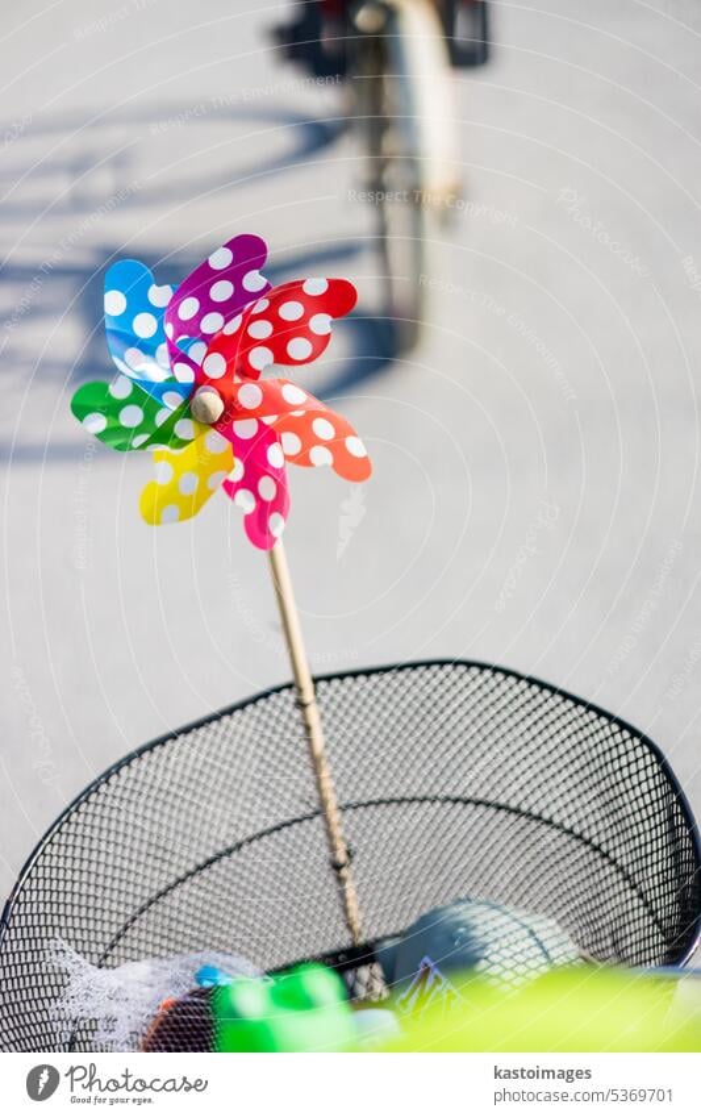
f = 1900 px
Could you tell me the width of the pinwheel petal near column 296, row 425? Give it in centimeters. 3.7
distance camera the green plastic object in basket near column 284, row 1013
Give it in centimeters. 109.1
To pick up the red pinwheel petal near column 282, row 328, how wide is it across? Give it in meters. 0.042
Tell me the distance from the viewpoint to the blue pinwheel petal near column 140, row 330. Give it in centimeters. 104.7
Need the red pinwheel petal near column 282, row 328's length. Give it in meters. 0.094
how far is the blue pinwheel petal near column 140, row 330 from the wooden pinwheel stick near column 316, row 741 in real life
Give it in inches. 10.2
